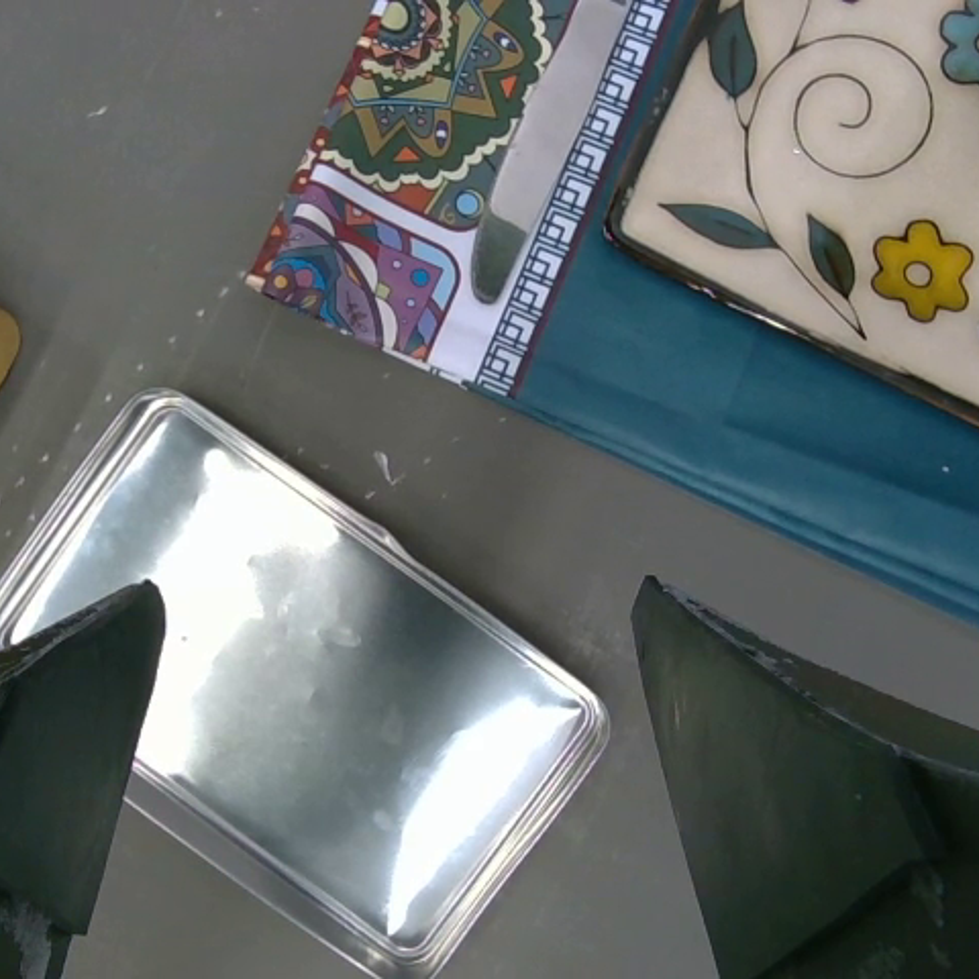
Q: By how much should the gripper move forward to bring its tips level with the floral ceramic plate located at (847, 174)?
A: 165mm.
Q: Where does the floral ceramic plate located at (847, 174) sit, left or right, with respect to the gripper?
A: Right.
